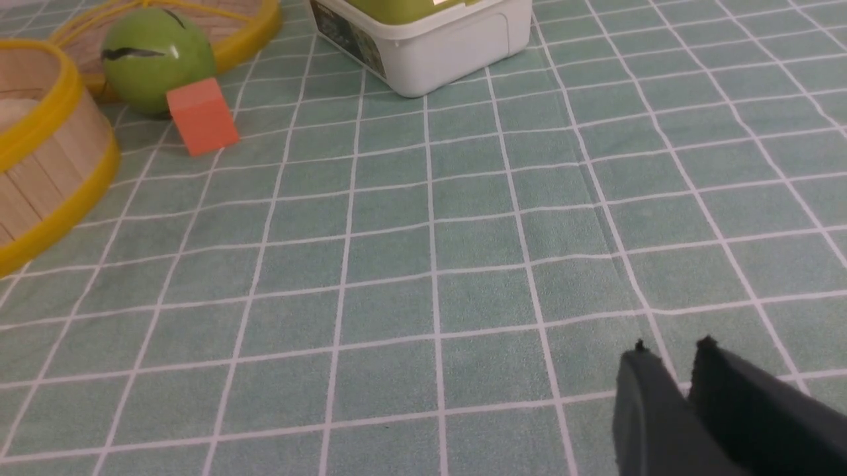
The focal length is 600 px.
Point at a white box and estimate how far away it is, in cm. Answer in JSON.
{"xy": [421, 53], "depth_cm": 41.7}
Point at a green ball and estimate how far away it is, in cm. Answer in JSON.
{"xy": [157, 55], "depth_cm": 42.4}
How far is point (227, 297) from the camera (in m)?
0.32
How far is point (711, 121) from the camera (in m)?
0.37
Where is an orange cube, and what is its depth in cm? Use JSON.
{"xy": [198, 106], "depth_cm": 40.4}
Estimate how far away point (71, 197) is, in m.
0.38
